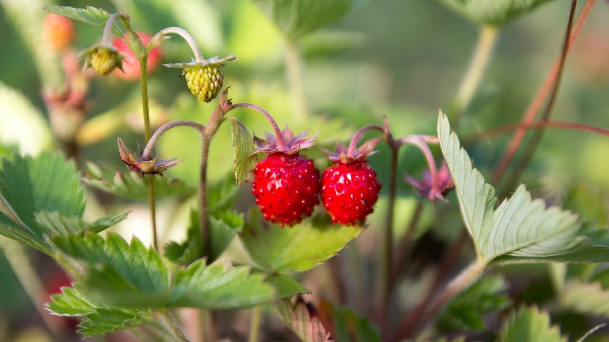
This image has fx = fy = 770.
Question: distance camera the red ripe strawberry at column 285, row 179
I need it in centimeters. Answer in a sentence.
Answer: The red ripe strawberry at column 285, row 179 sits about 12.4 centimetres away.

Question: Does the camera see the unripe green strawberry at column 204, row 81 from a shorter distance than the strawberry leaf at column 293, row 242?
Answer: Yes.

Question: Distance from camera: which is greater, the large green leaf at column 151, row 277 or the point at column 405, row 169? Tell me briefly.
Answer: The point at column 405, row 169.

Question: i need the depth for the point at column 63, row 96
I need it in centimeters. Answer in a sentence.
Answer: I'd estimate 16.9 centimetres.

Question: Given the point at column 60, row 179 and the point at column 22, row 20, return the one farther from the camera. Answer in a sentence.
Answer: My answer is the point at column 22, row 20.

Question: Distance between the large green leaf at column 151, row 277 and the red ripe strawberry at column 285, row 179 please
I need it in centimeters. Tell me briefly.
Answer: About 2.6 centimetres apart.

